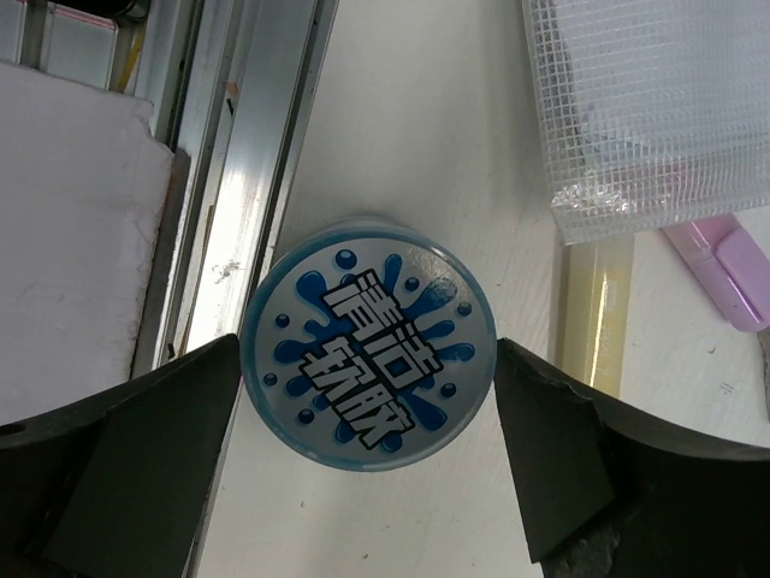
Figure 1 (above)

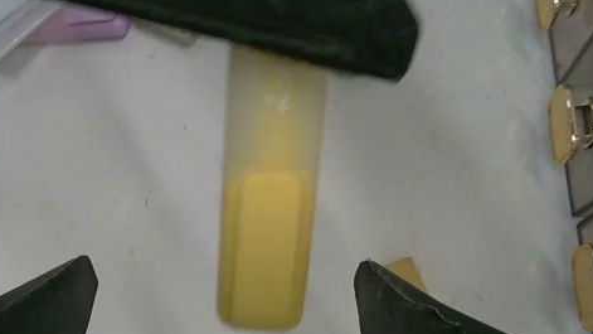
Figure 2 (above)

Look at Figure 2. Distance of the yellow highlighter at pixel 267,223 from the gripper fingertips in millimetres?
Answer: 37
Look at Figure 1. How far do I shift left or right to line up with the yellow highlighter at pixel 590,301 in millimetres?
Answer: right 84
